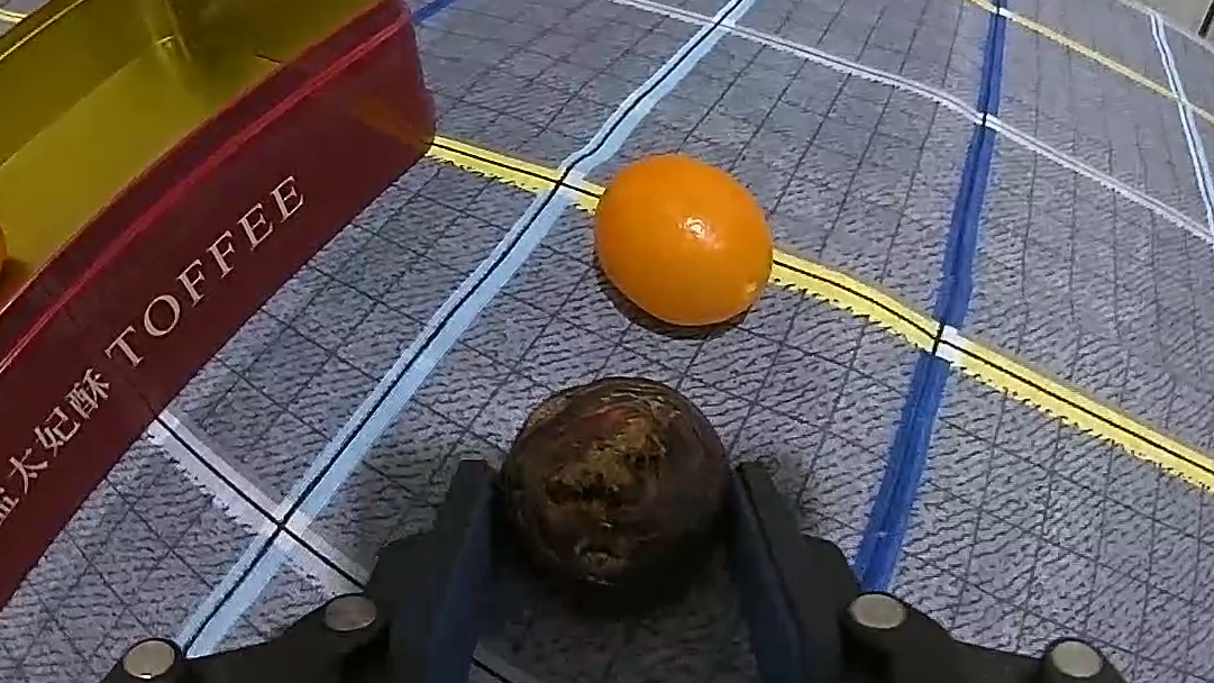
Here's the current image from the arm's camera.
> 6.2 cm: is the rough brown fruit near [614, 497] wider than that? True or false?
False.
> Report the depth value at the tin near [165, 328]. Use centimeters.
13.0 cm.
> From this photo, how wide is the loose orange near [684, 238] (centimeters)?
3.9 cm.
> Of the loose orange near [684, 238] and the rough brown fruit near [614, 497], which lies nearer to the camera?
The rough brown fruit.
